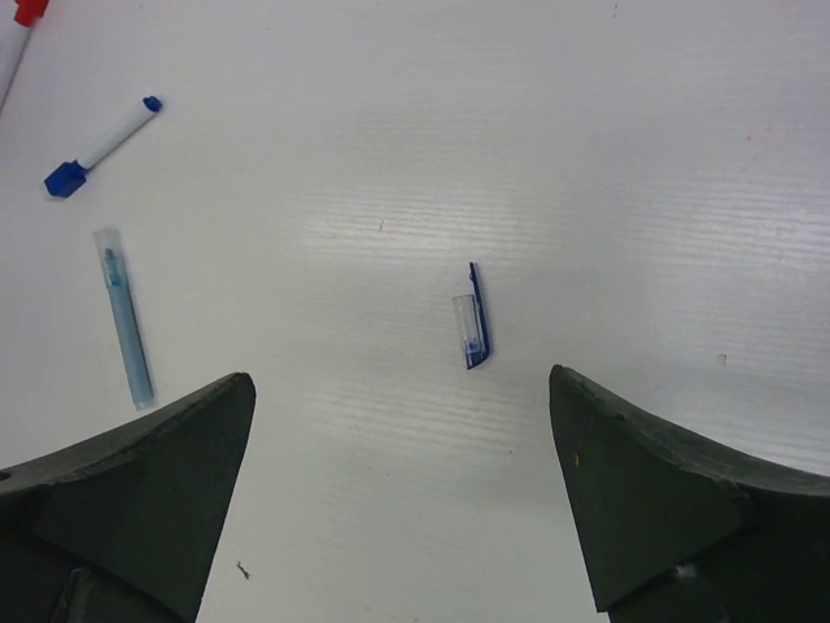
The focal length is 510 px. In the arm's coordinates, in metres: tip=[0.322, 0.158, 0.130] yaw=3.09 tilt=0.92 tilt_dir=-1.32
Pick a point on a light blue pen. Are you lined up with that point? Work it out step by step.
Light blue pen: pixel (108, 239)
Where the gripper would land if it went straight down: (485, 351)
Error right in the picture ≈ -0.251 m
Error up in the picture ≈ 0.069 m
Picture right, in the arm's axes = (cos(yaw), sin(yaw)) = (cos(3.09), sin(3.09)) = (-0.999, 0.052)
Picture up, in the arm's axes = (-sin(yaw), cos(yaw)) = (-0.052, -0.999)
Move = error right * picture right + error up * picture up = -0.251 * (-0.999, 0.052) + 0.069 * (-0.052, -0.999) = (0.247, -0.082) m
Goal = tip + move = (0.322, 0.158) + (0.247, -0.082) = (0.569, 0.076) m
Distance to move = sqrt(0.247^2 + (-0.082)^2) = 0.260 m
Lined up (within 0.02 m)? 0.260 >= 0.02, so no
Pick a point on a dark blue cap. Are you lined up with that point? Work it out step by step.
Dark blue cap: pixel (68, 178)
Where the gripper would land if it went straight down: (485, 351)
Error right in the picture ≈ -0.273 m
Error up in the picture ≈ 0.108 m
Picture right, in the arm's axes = (cos(yaw), sin(yaw)) = (cos(3.09), sin(3.09)) = (-0.999, 0.052)
Picture up, in the arm's axes = (-sin(yaw), cos(yaw)) = (-0.052, -0.999)
Move = error right * picture right + error up * picture up = -0.273 * (-0.999, 0.052) + 0.108 * (-0.052, -0.999) = (0.267, -0.122) m
Goal = tip + move = (0.322, 0.158) + (0.267, -0.122) = (0.589, 0.036) m
Distance to move = sqrt(0.267^2 + (-0.122)^2) = 0.294 m
Lined up (within 0.02 m)? 0.294 >= 0.02, so no
